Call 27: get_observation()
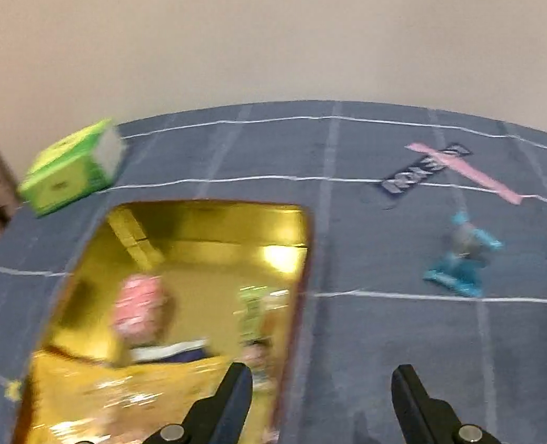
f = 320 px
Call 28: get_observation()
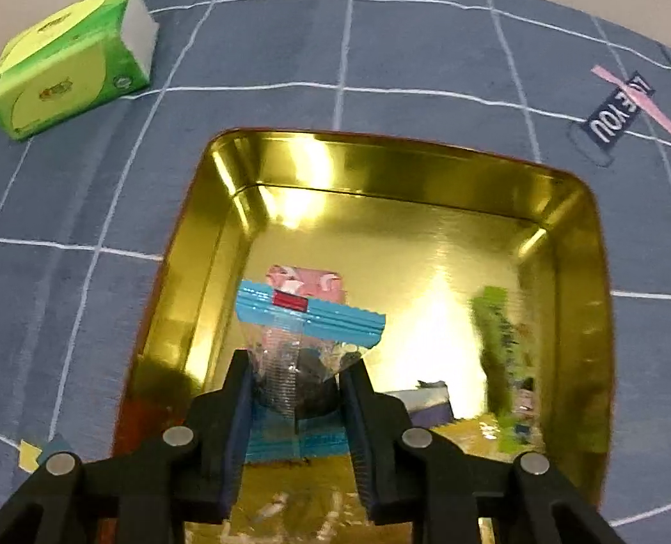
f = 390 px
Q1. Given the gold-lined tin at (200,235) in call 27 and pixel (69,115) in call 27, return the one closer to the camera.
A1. The gold-lined tin at (200,235) in call 27, I think.

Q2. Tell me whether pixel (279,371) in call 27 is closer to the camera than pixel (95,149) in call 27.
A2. yep

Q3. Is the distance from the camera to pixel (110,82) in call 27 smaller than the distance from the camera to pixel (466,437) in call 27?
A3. nope

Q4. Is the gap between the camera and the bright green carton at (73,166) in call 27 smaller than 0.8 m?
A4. yep

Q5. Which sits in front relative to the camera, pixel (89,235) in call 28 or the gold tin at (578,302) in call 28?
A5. Going with the gold tin at (578,302) in call 28.

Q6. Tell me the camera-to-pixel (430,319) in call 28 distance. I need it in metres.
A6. Close to 0.177 m.

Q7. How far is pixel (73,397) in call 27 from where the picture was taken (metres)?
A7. Roughly 0.145 m.

